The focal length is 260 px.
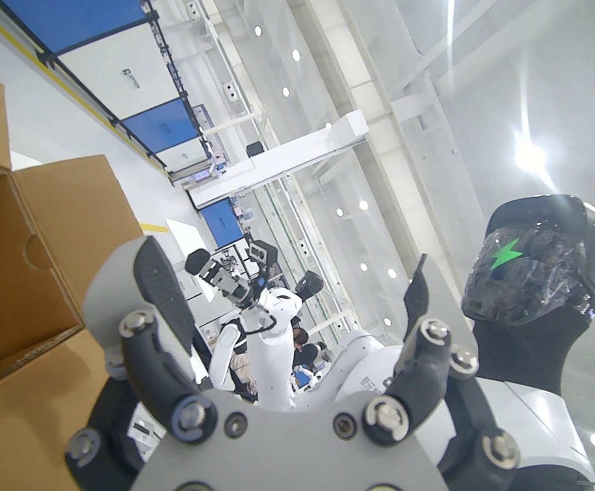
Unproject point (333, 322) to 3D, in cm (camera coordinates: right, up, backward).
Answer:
(98.0, -210.3, -714.0)

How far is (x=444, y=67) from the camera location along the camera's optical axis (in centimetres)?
396.4

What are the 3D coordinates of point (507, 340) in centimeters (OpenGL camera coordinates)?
(28.0, -12.8, -33.9)

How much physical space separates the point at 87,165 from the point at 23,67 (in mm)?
2648

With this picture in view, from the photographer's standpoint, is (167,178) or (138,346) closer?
(138,346)

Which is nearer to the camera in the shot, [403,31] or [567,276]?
[567,276]

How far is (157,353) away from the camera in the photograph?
0.075 meters

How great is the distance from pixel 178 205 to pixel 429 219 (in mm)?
5176

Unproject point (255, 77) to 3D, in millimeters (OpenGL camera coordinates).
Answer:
(-1089, 4347, -6518)

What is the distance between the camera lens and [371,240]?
6727mm

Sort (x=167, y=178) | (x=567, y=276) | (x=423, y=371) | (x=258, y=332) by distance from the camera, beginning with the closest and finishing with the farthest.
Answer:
(x=423, y=371), (x=567, y=276), (x=258, y=332), (x=167, y=178)

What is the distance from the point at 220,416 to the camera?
2.41 inches

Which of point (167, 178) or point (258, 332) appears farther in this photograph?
point (167, 178)

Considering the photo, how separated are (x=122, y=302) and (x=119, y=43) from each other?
3386 mm

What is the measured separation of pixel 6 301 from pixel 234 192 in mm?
6246

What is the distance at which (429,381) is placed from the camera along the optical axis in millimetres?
70

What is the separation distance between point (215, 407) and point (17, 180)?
0.449 m

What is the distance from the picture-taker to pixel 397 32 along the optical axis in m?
4.193

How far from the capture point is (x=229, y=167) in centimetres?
610.1

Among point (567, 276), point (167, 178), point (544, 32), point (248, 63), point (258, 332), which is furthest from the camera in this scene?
point (248, 63)

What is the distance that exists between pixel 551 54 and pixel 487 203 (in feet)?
7.700

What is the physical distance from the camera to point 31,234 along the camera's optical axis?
0.317m

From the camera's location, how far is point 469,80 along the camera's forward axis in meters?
3.771
